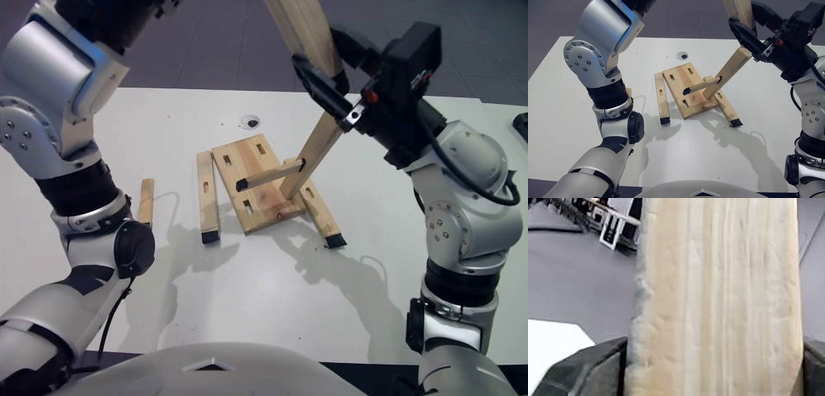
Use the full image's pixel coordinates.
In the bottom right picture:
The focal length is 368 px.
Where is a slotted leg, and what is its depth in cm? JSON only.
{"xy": [718, 243], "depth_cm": 9.3}
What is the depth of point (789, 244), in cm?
9.5
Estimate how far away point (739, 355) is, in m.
0.085
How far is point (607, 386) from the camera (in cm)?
7.8
